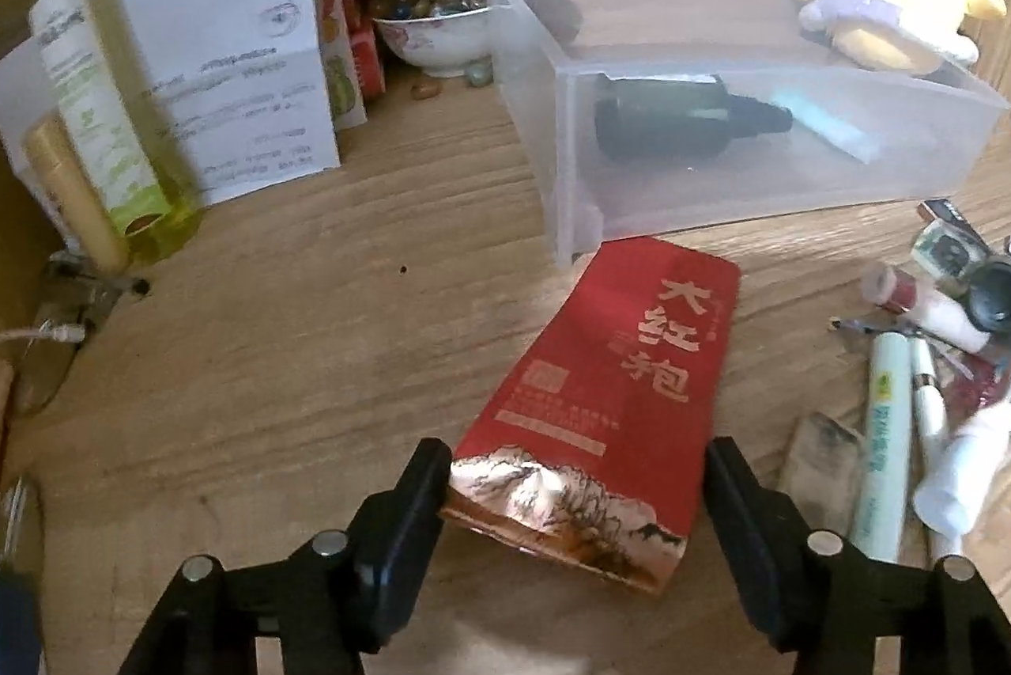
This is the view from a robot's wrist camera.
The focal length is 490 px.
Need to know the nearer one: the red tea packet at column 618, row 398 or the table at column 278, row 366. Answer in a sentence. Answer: The red tea packet is in front.
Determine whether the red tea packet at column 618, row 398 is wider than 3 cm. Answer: yes
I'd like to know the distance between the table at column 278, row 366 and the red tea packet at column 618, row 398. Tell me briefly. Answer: Looks like 12.1 cm.
